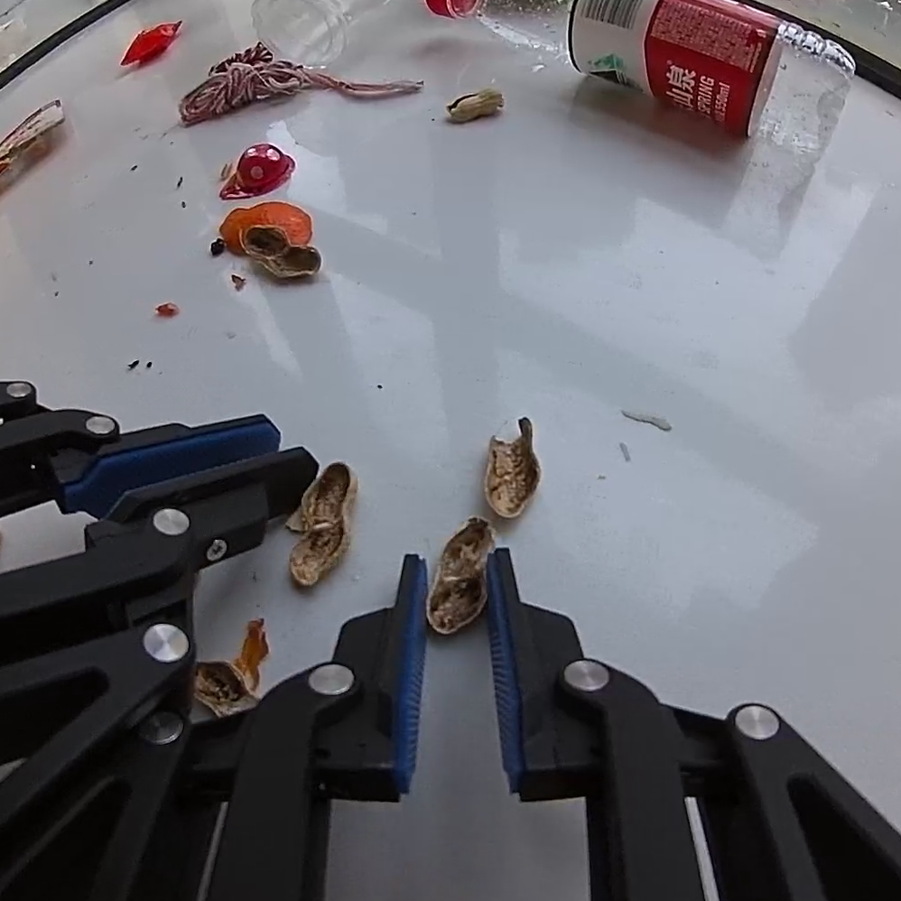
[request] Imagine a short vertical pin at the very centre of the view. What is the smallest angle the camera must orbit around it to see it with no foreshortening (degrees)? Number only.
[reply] 64
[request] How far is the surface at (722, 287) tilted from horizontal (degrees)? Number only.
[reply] 0
